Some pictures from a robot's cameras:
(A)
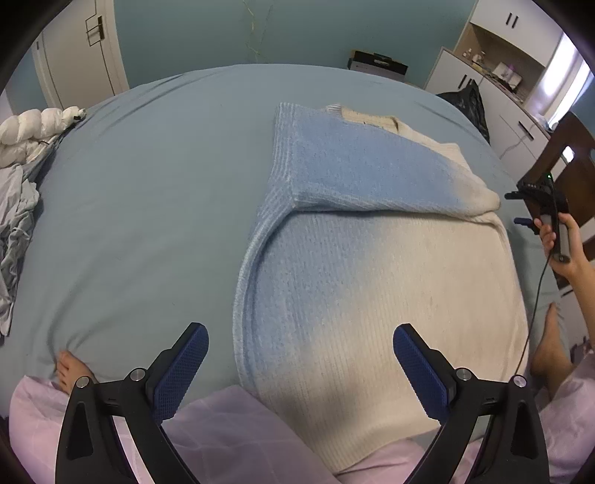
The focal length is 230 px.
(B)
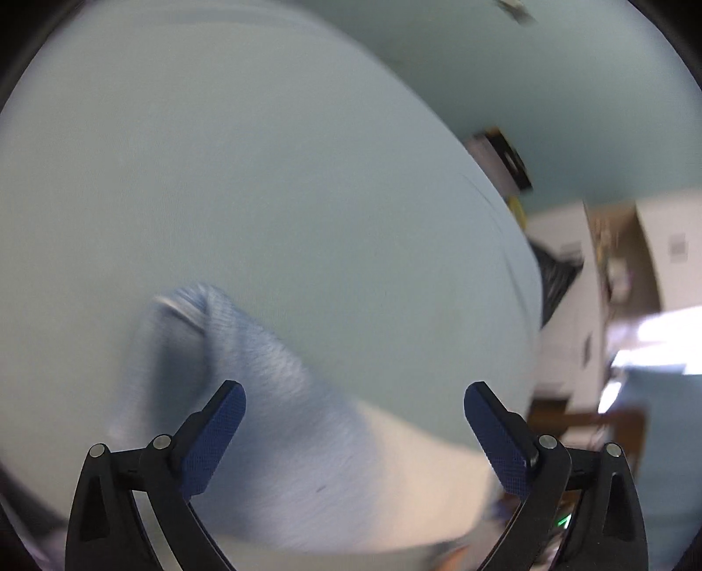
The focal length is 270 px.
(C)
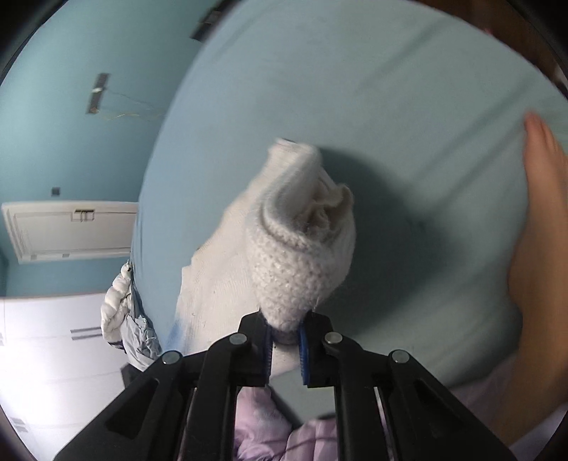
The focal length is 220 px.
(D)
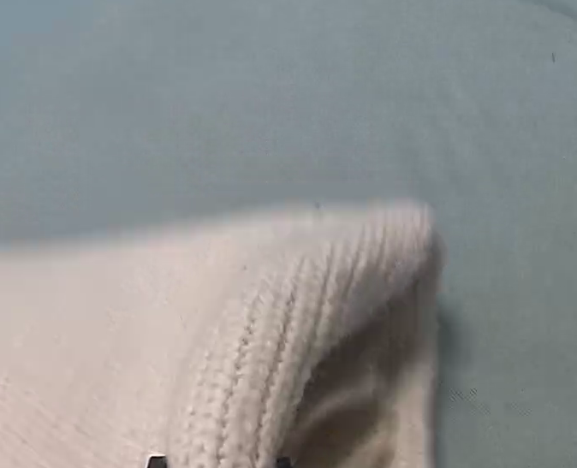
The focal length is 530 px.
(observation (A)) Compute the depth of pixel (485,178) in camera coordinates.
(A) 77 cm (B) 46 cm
(B)
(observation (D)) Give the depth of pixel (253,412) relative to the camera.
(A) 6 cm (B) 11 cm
(B)
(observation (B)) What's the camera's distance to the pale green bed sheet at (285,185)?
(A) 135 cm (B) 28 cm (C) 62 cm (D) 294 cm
(B)
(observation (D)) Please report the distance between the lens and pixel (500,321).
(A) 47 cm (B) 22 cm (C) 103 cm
(B)
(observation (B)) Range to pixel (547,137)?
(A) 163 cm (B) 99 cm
(B)
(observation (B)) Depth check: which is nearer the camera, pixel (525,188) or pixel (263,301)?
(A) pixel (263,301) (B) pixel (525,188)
(A)
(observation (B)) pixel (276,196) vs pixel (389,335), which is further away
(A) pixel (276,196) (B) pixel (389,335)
(B)
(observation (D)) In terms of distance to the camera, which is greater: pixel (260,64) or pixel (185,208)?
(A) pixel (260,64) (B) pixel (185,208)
(A)
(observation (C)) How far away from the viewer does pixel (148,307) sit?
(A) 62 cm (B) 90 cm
(B)
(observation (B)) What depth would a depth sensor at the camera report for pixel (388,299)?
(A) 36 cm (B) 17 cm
(A)
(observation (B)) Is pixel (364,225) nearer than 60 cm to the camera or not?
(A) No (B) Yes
(B)
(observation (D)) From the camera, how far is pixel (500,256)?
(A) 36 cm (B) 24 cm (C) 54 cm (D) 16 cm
(B)
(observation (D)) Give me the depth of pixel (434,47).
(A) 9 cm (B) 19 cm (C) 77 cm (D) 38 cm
(D)
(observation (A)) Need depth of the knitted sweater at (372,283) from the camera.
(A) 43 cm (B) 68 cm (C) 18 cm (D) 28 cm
(D)
